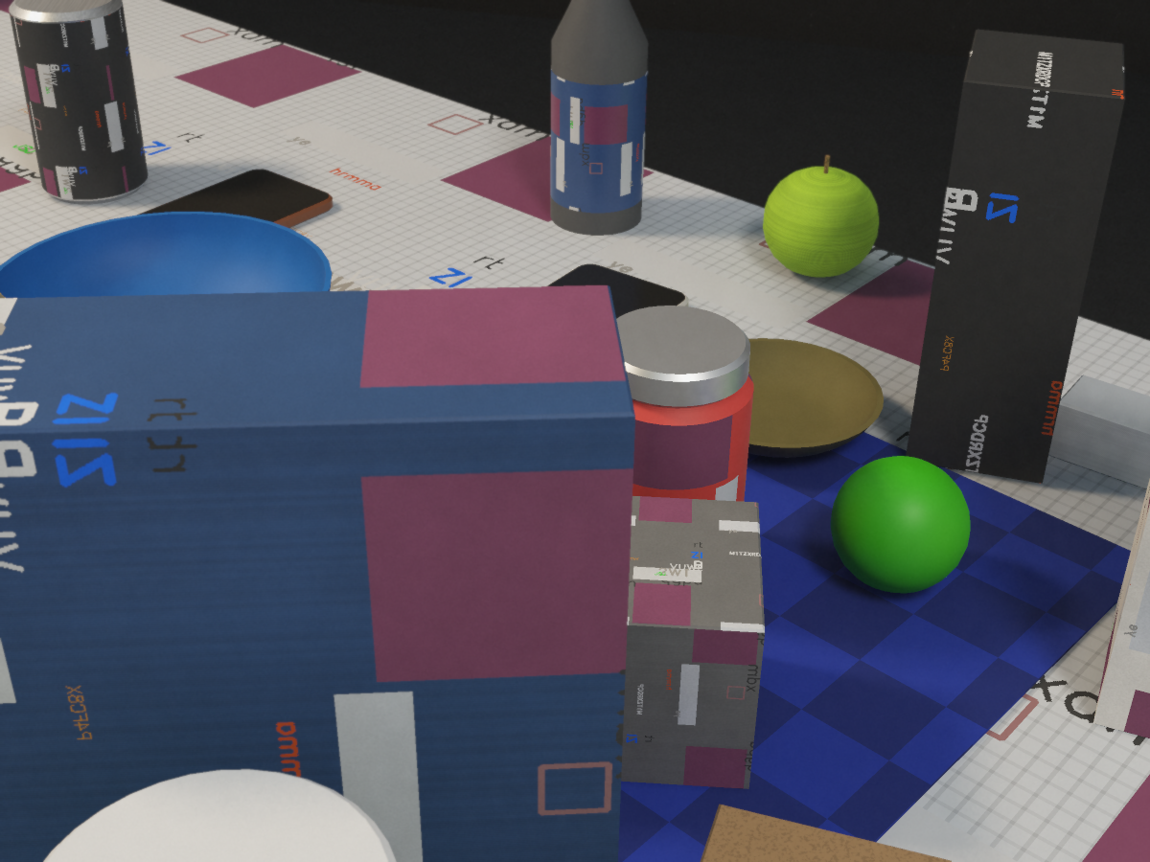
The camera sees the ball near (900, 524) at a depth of 0.61 meters.
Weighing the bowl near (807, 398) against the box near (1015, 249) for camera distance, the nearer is the box.
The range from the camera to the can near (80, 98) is 0.92 meters.
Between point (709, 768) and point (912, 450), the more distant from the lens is point (912, 450).
